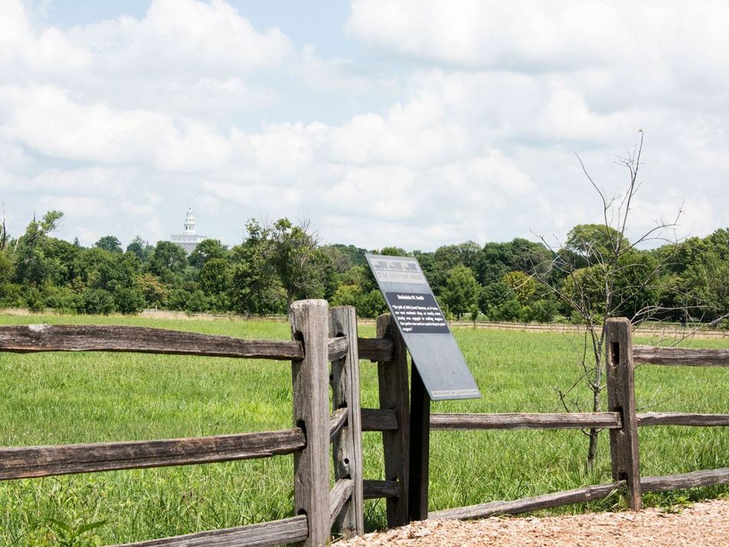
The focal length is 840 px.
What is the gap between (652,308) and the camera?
8.17 meters

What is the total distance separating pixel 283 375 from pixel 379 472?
12.6 meters

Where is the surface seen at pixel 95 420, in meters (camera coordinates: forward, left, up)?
(13.05, 4.23, -2.31)

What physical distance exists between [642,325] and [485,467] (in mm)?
2374

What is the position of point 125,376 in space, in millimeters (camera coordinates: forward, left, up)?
(18837, 5431, -2338)

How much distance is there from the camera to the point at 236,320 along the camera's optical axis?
198ft

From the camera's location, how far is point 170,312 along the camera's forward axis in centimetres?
6395

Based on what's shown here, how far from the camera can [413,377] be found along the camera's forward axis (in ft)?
18.6

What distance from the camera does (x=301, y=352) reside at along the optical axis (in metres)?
4.84

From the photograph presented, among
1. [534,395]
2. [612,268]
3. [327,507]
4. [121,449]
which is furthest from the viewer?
[534,395]

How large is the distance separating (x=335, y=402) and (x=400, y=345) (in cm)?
59

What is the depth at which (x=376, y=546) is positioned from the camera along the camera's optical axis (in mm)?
5290

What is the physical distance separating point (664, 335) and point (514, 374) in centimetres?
1462

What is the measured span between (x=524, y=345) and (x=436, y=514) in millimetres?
33671

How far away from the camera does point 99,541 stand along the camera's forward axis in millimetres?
5598

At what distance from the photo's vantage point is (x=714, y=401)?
681 inches

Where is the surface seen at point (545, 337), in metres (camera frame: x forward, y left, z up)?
(48.66, -10.47, -3.70)

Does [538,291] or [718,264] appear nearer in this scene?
[538,291]

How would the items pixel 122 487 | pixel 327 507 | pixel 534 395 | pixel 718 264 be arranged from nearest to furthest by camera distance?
1. pixel 327 507
2. pixel 122 487
3. pixel 534 395
4. pixel 718 264

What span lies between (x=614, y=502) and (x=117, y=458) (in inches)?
179

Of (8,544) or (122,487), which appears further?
(122,487)

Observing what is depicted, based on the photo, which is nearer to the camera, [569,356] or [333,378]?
[333,378]

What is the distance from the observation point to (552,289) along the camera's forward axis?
8088 millimetres
